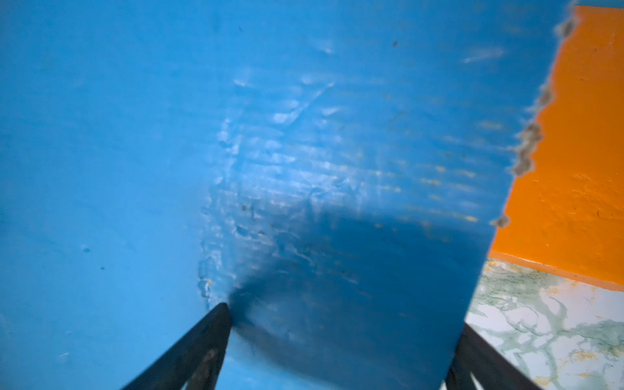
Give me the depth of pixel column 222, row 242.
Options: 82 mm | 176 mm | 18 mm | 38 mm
82 mm
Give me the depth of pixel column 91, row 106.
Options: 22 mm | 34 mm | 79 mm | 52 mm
79 mm
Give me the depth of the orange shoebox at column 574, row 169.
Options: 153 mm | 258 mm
258 mm
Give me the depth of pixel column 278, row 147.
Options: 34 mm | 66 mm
66 mm
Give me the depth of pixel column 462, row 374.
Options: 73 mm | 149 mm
73 mm
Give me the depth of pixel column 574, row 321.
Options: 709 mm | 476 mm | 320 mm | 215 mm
320 mm
